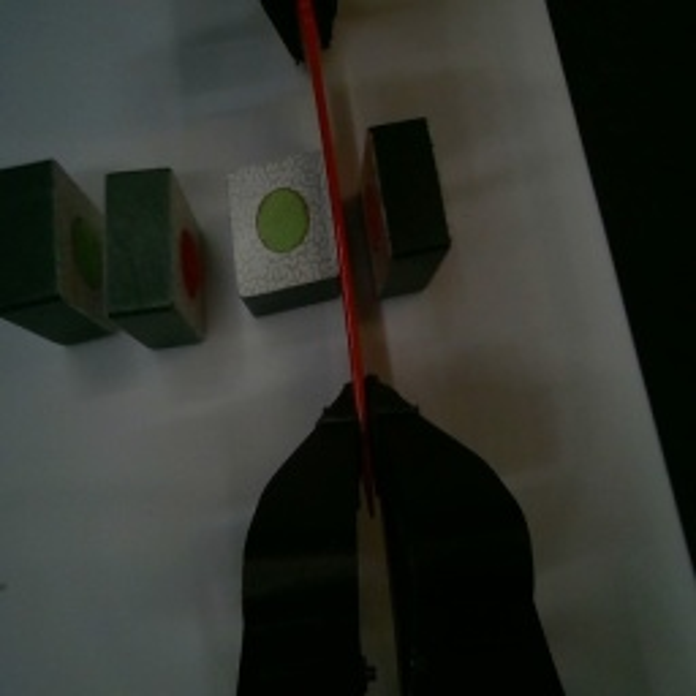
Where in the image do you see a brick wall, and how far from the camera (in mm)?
I don't see any brick wall in this image.
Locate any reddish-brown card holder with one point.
I don't see any reddish-brown card holder in this image.
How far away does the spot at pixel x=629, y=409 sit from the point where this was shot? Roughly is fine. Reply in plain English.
In camera coordinates, the spot at pixel x=629, y=409 has a depth of 144 mm.
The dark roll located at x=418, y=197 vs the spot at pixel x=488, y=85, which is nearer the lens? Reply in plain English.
No dark roll in view, so I can't say.
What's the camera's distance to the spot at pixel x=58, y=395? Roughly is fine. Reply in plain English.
Along the camera's viewing axis, the spot at pixel x=58, y=395 is 143 mm out.
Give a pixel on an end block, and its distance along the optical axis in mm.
x=411, y=207, 118 mm
